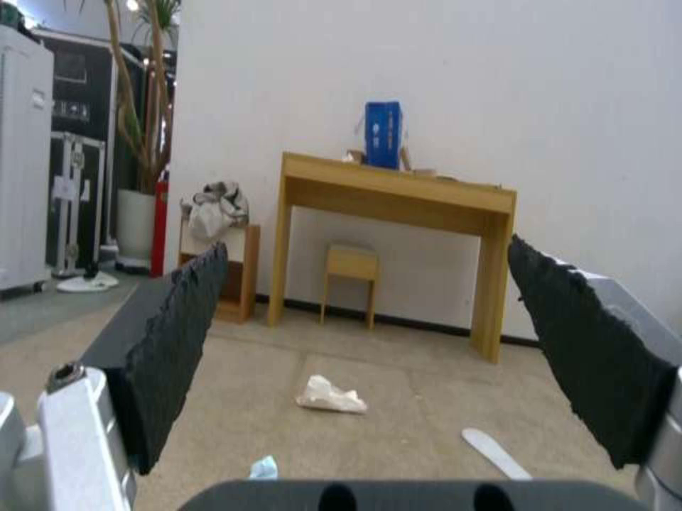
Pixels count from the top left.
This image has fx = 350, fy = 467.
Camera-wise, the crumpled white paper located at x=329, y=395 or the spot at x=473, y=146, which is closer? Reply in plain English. The nearer one is the crumpled white paper located at x=329, y=395.
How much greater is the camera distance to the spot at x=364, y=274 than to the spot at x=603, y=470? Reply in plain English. By about 1.1 metres.
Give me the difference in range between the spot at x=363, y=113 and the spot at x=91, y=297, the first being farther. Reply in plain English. The spot at x=363, y=113 is 0.4 metres farther back.
